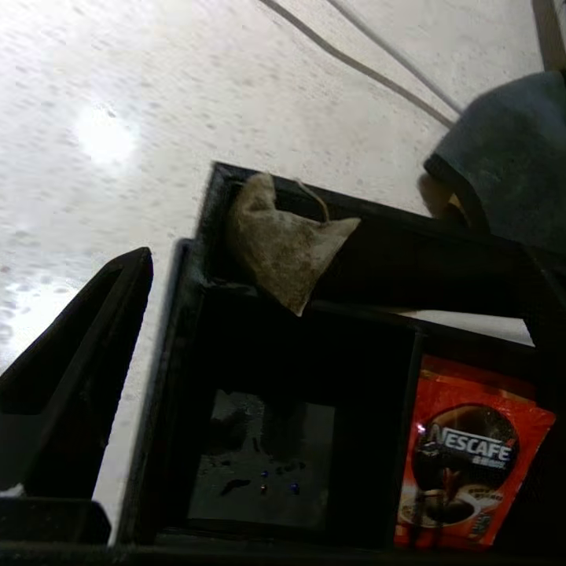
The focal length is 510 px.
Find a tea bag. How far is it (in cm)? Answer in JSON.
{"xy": [284, 245], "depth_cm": 15.2}
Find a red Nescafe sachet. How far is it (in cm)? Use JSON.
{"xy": [472, 464], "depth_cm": 20.0}
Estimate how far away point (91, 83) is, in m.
0.26
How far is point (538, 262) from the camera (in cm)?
11.3
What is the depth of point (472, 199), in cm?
26.9
